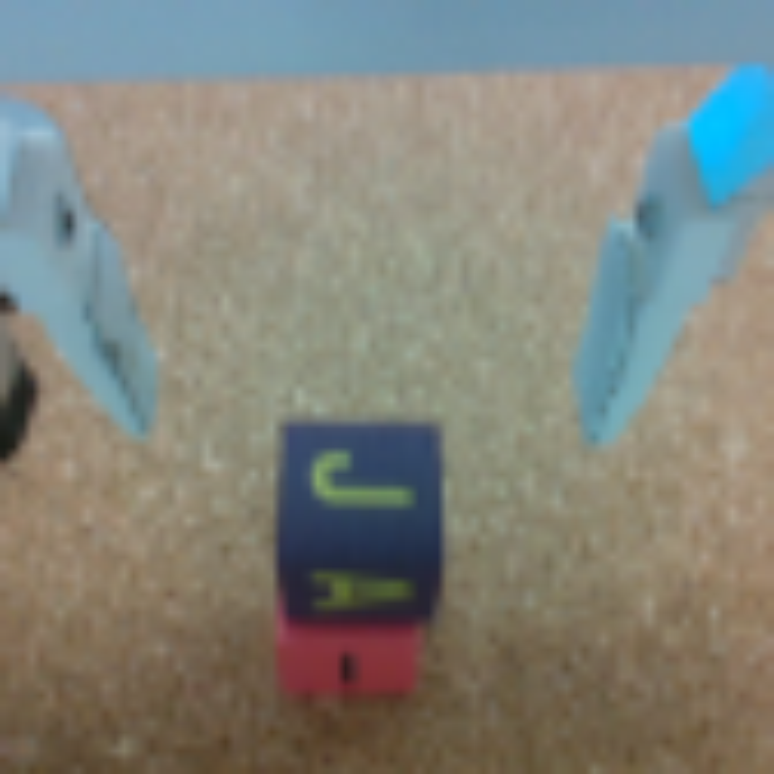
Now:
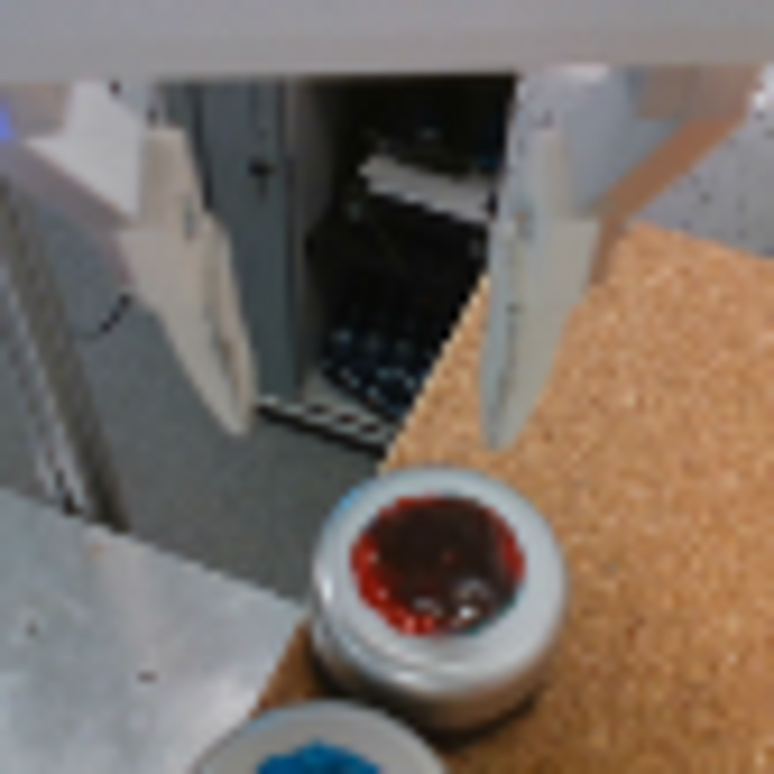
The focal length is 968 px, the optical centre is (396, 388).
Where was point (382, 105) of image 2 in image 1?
out of view
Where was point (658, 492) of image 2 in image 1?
[181, 128]
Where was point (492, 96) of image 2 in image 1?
out of view
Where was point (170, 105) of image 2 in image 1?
out of view
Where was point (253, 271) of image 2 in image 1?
out of view
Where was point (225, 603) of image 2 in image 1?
out of view
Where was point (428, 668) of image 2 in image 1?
out of view
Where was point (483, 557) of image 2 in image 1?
out of view
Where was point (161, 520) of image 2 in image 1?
out of view
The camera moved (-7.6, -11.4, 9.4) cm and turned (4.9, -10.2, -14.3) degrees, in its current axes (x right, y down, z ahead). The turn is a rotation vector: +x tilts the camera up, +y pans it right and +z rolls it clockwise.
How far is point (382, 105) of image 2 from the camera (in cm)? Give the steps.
Match in image 1: out of view, so can't triangulate
Estimated depth ~ 160.5 cm
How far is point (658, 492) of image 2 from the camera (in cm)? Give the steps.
Match in image 1: (181, 128)
Lens distortion: small
With the camera's turn undone = (181, 128) rotated by (-4.9, 10.2, 14.3) degrees = (415, 196)
Disparity in y = 196 - 492 = -296 px
Pixels from centre = 196 - 388 = -192 px
Depth = (focal length * move down - pixels from centre * move ahead) / disparity = (968 * (-11.4) - (-192) * 9.4) / (-296) = (-11035.2 - (-1804.8)) / (-296) = -9230.4 / (-296) = 31.2 cm
